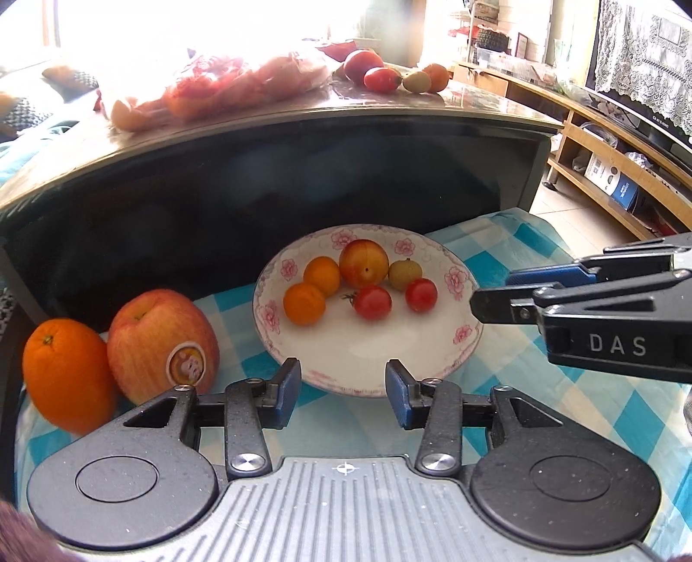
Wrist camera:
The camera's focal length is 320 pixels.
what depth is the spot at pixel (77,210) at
185 millimetres

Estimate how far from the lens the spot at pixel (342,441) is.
199 millimetres

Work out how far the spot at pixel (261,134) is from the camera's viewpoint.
208 millimetres

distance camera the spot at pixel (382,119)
232 millimetres

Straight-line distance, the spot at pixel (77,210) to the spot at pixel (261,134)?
162 millimetres

